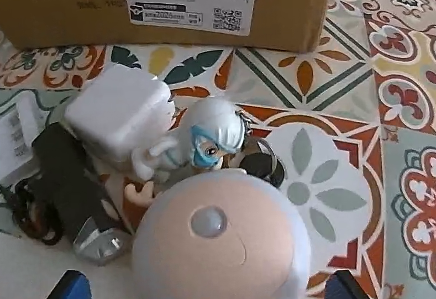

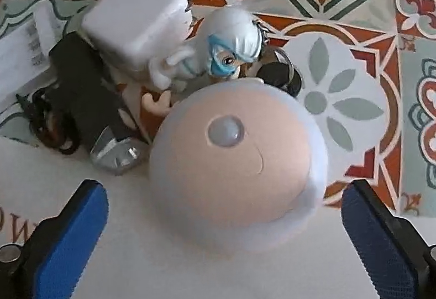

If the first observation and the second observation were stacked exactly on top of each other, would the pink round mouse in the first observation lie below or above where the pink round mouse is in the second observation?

below

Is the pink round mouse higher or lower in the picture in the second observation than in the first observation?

higher

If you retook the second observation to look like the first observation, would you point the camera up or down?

up

